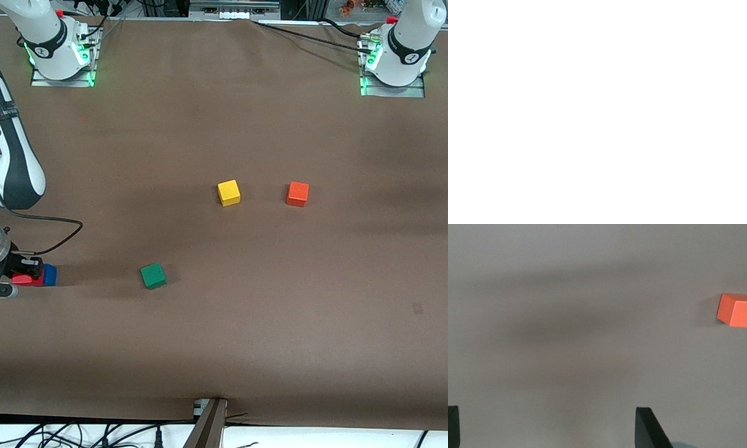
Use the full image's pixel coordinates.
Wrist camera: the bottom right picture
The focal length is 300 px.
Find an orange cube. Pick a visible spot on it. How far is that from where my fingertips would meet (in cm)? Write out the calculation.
Where the fingertips would meet: pixel (548, 413), depth ≈ 16.4 cm
Orange cube: pixel (738, 310), depth ≈ 51.6 cm
Forward = object depth - fingertip depth = 51.6 - 16.4 = 35.2 cm
Right of the fingertips ≈ 30.7 cm
Down from the fingertips ≈ -4.5 cm
Distance = √(forward² + right² + down²) = √(35.2² + 30.7² + (-4.5)²) = 46.9 cm
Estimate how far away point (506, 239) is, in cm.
51.5
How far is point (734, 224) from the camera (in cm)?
52.0
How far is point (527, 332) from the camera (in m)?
0.565
